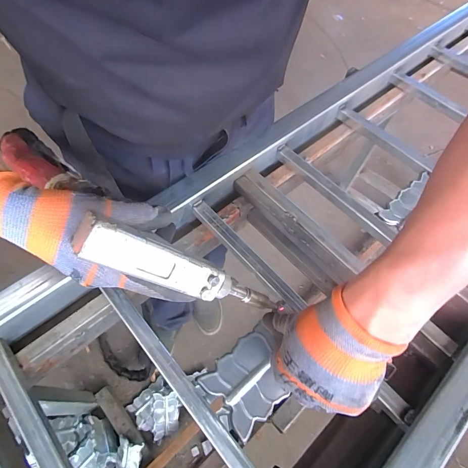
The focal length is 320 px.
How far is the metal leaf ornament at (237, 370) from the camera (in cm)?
35.6
